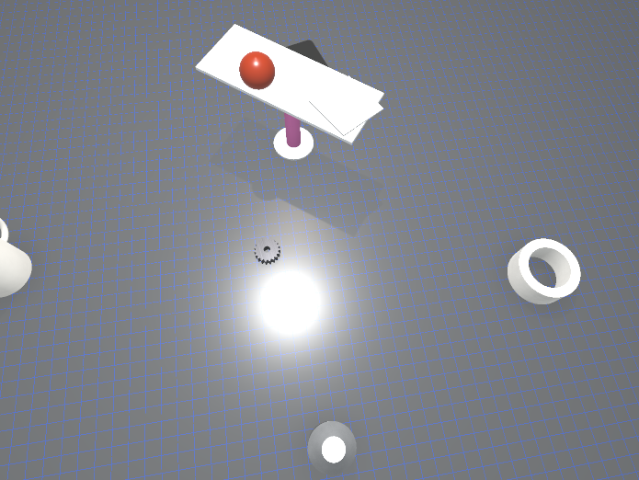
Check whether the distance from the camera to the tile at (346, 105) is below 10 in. no
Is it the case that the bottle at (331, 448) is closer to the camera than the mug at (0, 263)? yes
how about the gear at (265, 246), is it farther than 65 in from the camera no
